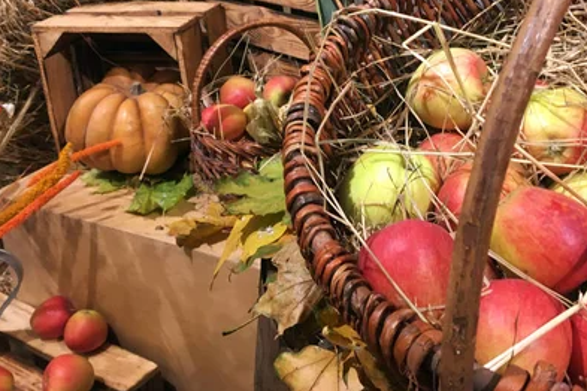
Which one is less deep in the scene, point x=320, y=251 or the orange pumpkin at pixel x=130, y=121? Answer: point x=320, y=251
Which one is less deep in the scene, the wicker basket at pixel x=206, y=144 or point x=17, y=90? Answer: the wicker basket at pixel x=206, y=144
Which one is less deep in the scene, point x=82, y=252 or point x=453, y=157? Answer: point x=453, y=157
